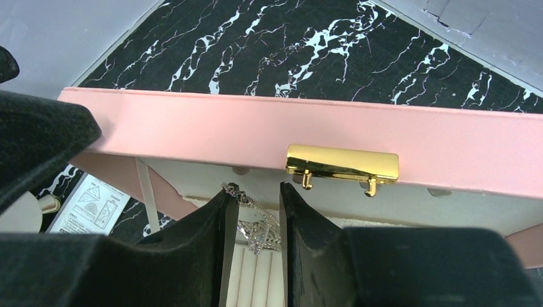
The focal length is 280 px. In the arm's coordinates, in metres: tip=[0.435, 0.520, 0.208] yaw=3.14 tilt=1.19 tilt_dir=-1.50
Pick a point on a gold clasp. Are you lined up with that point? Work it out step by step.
Gold clasp: pixel (362, 166)
Spot straight below the gripper: (257, 189)
Error right in the picture ≈ 0.045 m
Error up in the picture ≈ -0.008 m (measured parallel to the ground, though from here the point appears above the landing spot)
Picture right, in the arm's axes = (cos(yaw), sin(yaw)) = (cos(3.14), sin(3.14)) = (-1.000, 0.002)
Picture up, in the arm's axes = (-sin(yaw), cos(yaw)) = (-0.002, -1.000)
Move = error right × picture right + error up × picture up = 0.045 × (-1.000, 0.002) + (-0.008) × (-0.002, -1.000) = (-0.045, 0.008) m
Goal = tip + move = (0.435, 0.520) + (-0.045, 0.008) = (0.390, 0.528) m
Length of the move = √((-0.045)² + 0.008²) = 0.046 m
Lined up (within 0.02 m)? 0.046 ≥ 0.02, so no
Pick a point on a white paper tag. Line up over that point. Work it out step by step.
White paper tag: pixel (93, 208)
Spot straight below the gripper: (257, 189)
Error right in the picture ≈ -0.255 m
Error up in the picture ≈ 0.019 m (measured parallel to the ground, though from here the point appears below the landing spot)
Picture right, in the arm's axes = (cos(yaw), sin(yaw)) = (cos(3.14), sin(3.14)) = (-1.000, 0.002)
Picture up, in the arm's axes = (-sin(yaw), cos(yaw)) = (-0.002, -1.000)
Move = error right × picture right + error up × picture up = -0.255 × (-1.000, 0.002) + 0.019 × (-0.002, -1.000) = (0.255, -0.020) m
Goal = tip + move = (0.435, 0.520) + (0.255, -0.020) = (0.690, 0.500) m
Length of the move = √(0.255² + (-0.020)²) = 0.256 m
Lined up to begin with (within 0.02 m)? 0.256 ≥ 0.02, so no
